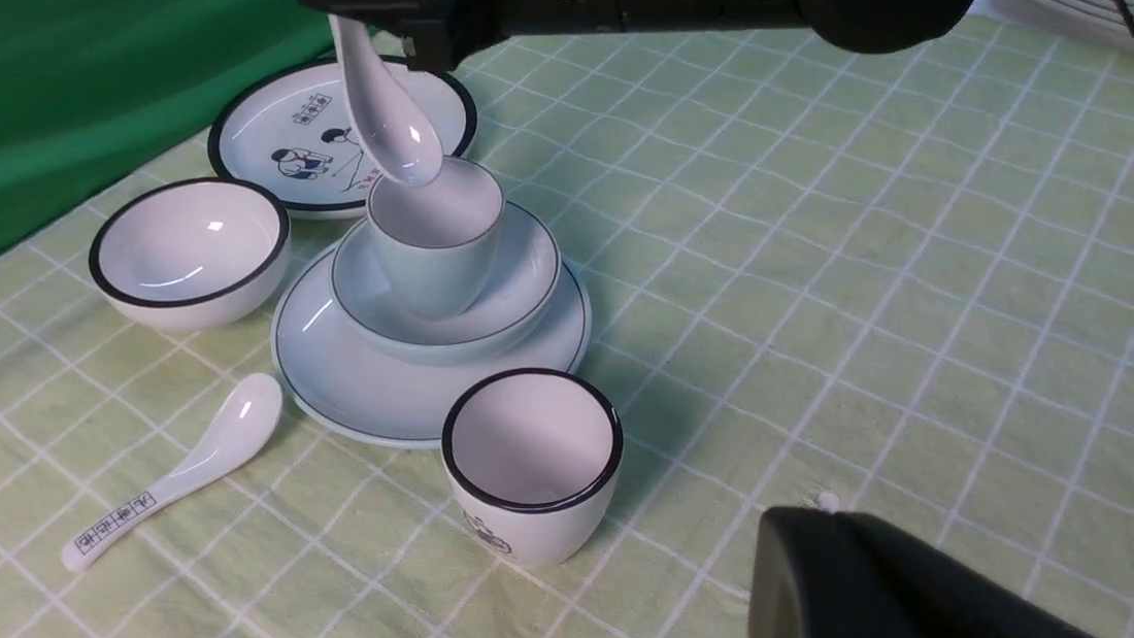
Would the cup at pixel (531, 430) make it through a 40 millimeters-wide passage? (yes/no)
no
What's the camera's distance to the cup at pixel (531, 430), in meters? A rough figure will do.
0.43
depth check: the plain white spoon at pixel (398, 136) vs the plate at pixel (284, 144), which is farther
plate
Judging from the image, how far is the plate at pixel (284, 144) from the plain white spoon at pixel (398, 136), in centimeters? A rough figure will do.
24
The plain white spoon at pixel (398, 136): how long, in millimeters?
84
